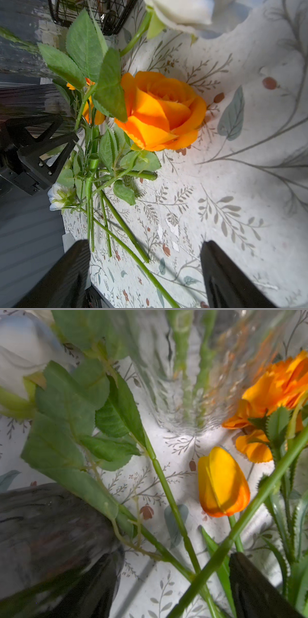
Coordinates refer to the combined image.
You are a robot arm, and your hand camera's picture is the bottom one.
Question: Along the approach direction, how far is the orange tulip at (222,483) past the fingertips?
[A] 0.8 cm
[B] 3.2 cm
[C] 1.6 cm
Answer: B

Question: The orange tulip at (222,483): lateral and vertical shift needed to align the TCP?
[A] 3.4 cm to the left and 2.7 cm up
[B] 3.4 cm to the right and 2.7 cm down
[C] 3.4 cm to the right and 2.7 cm up
[D] 3.4 cm to the left and 2.7 cm down
Answer: C

